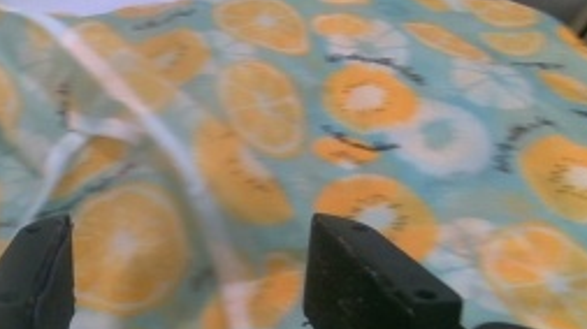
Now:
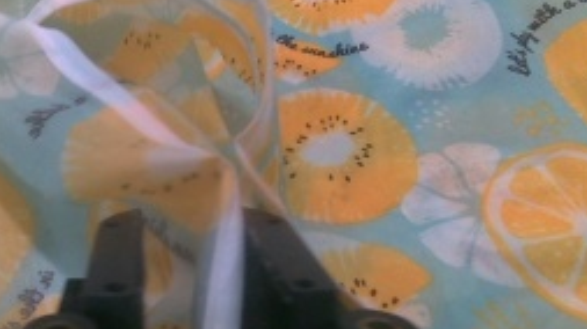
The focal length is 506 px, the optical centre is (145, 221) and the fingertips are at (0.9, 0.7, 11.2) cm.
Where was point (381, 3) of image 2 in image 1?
[406, 113]
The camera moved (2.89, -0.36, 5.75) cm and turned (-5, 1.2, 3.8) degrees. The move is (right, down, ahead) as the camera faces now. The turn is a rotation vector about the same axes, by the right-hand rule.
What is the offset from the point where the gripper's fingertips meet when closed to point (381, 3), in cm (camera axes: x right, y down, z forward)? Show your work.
Match in image 1: (406, 113)
Lens distortion: small
Corrected for the turn = (406, 113) rotated by (5, -1.2, -3.8) degrees = (390, 50)
Disparity in y = 50 - 3 = 47 px
Pixels from centre = 50 - 221 = -171 px
Depth = (focal length * move down - pixels from centre * move ahead) / disparity = (506 * (-0.36) - (-171) * 5.75) / 47 = (-182.16 - (-983.25)) / 47 = 801.09 / 47 = 17.0 cm
Right of the camera = (x - centre x) * depth / focal length = (381 - 145) * 17.0 / 506 = 7.9 cm
Down from the camera = (y - centre y) * depth / focal length = (3 - 221) * 17.0 / 506 = -7.3 cm
Offset = (right, down, depth) - fingertips = (7.9, -7.3, 17.0) - (0.9, 0.7, 11.2) = (7.0, -8.0, 5.8) cm
Between the fingers? no
